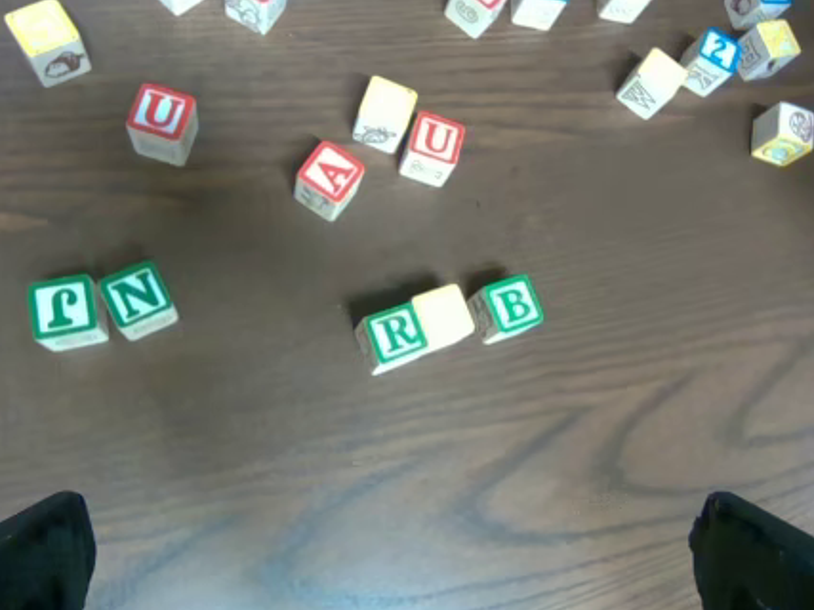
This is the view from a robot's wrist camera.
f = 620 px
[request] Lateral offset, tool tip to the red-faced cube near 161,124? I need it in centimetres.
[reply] Approximately 12.6 cm to the left.
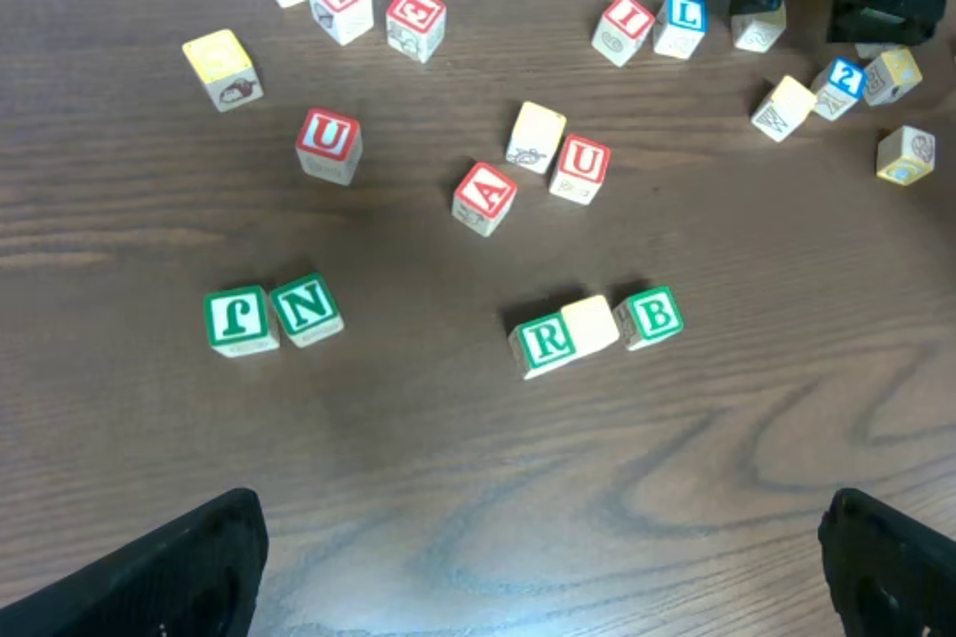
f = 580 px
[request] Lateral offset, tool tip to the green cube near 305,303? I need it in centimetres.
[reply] Approximately 12.8 cm to the left.
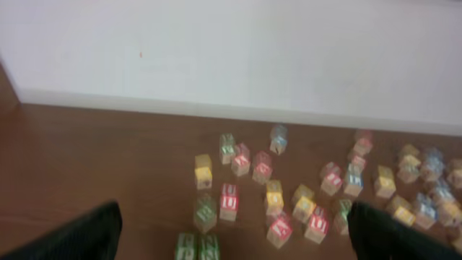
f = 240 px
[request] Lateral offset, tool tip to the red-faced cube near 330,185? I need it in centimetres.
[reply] Approximately 20.3 cm to the right.
